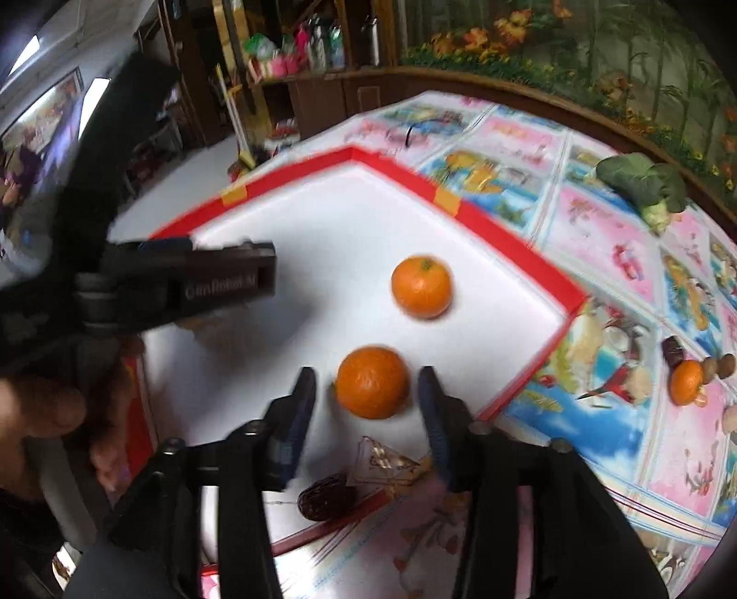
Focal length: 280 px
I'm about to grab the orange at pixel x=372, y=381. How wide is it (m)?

0.029 m

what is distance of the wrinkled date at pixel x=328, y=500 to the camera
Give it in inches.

3.7 in

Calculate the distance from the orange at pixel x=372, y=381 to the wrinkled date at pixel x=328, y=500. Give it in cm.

5.4 cm

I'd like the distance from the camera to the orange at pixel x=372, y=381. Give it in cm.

10.2 cm

